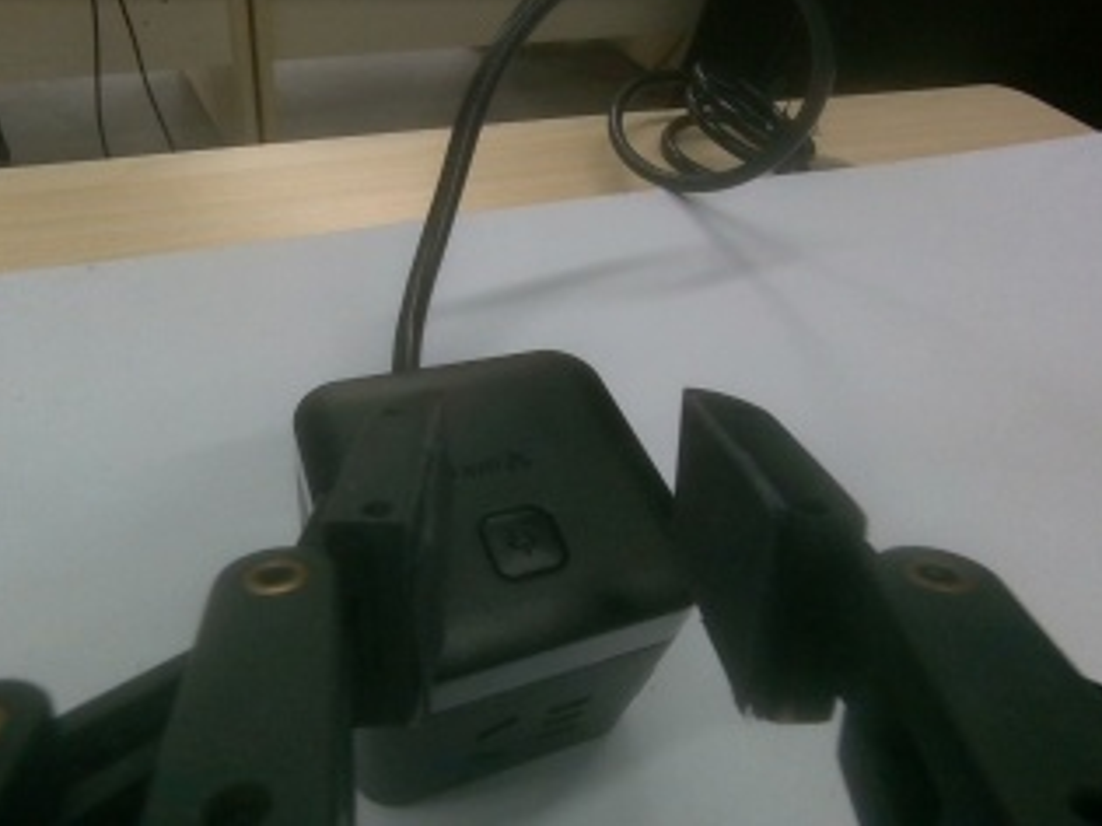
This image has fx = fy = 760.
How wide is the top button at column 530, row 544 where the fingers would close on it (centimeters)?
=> 1.2
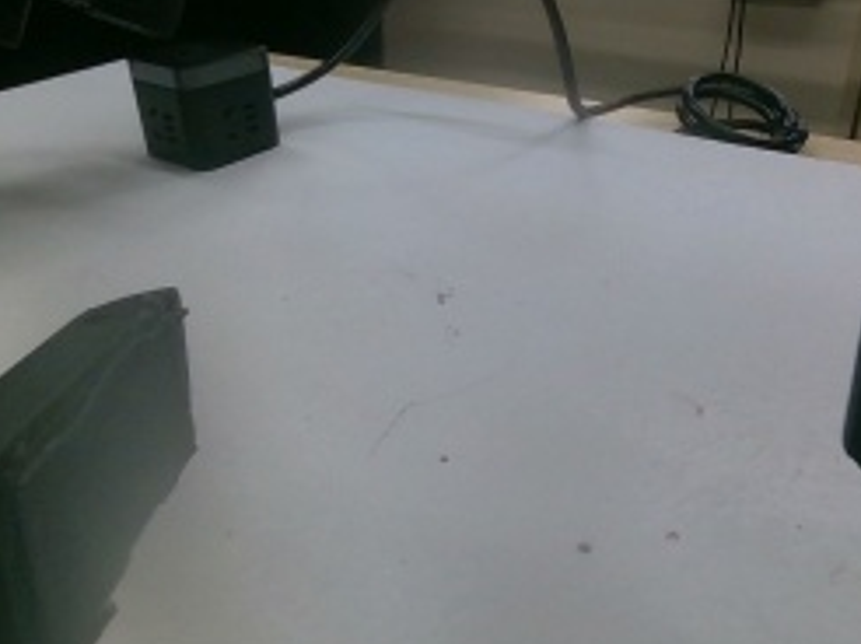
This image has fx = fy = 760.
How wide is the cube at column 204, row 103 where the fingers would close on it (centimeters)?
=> 6.9
